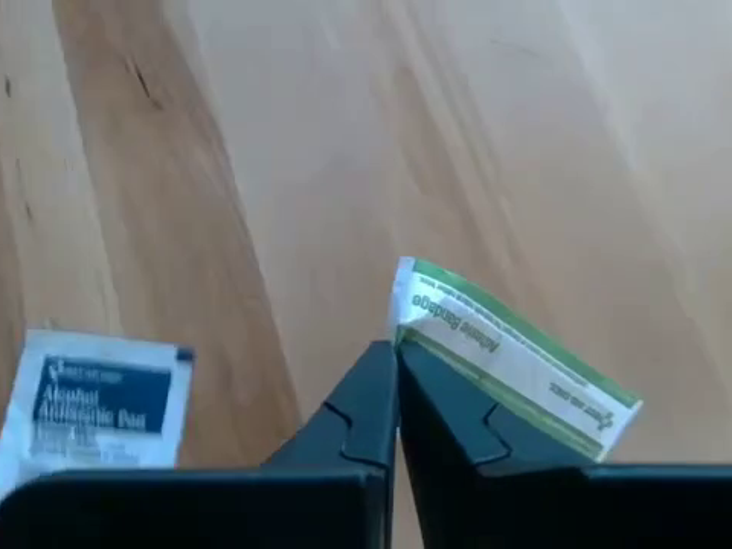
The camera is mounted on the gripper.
Distance (point (124, 150), the green-and-white bandage strip at (513, 363)): 135mm
the green-and-white bandage strip at (513, 363) camera range: 118mm
camera distance point (124, 150) minus point (475, 449): 95mm
camera-to-point (212, 374) distance: 146mm
depth margin point (256, 105) over point (282, 455): 105mm
